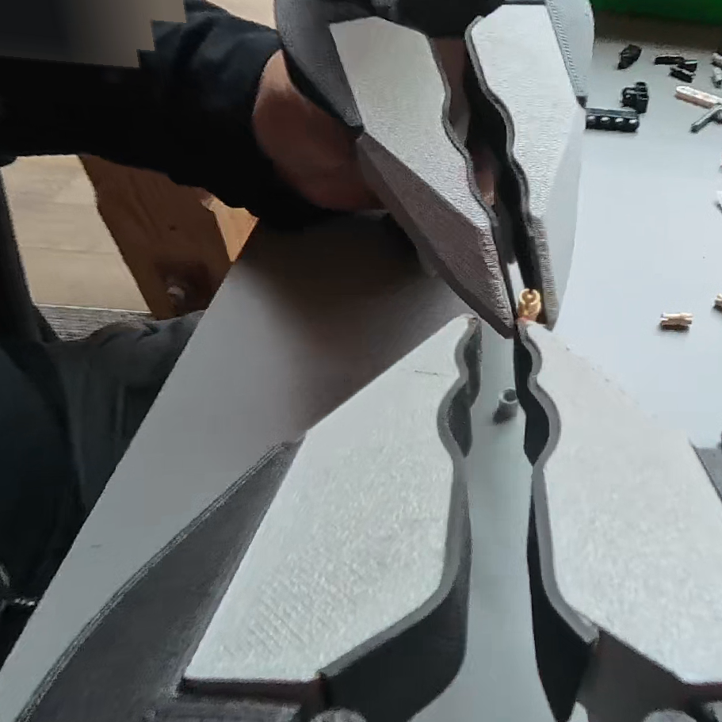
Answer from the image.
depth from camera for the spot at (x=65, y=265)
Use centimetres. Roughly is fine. Estimated at 151 centimetres.
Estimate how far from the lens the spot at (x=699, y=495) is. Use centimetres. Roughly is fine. I'd say 8 centimetres.
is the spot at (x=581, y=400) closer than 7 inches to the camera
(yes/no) Yes
